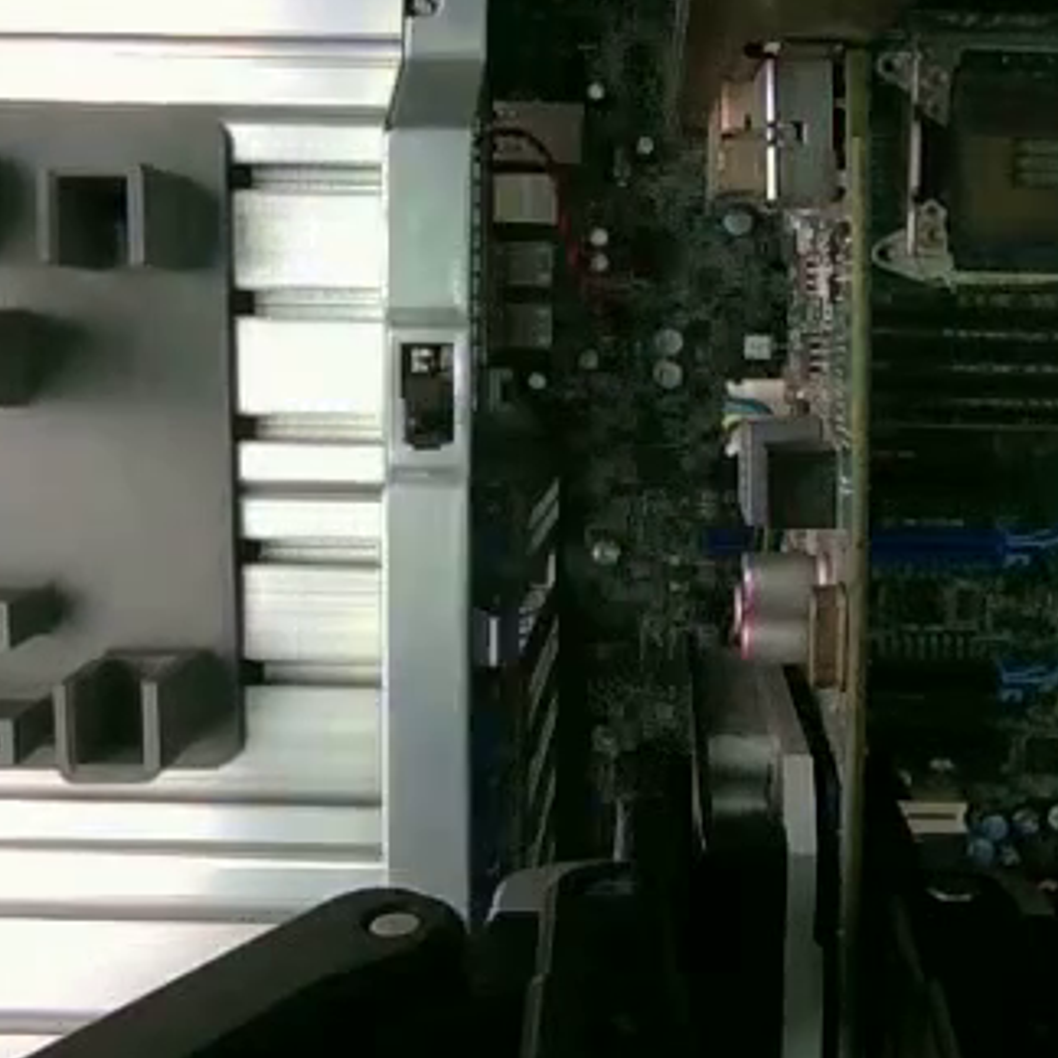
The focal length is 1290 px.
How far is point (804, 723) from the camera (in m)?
0.138
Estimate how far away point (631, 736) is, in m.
0.397
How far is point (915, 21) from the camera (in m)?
0.383
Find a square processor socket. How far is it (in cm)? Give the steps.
Location: (1049, 155)
Endpoints: (1046, 57), (1046, 269)
Apparent span = 269 − 57 = 212 px
Actual span ≈ 6.3 cm
Distance = focal length × actual span ÷ apparent span = 1290 × 6.3 ÷ 212 = 38.3 cm
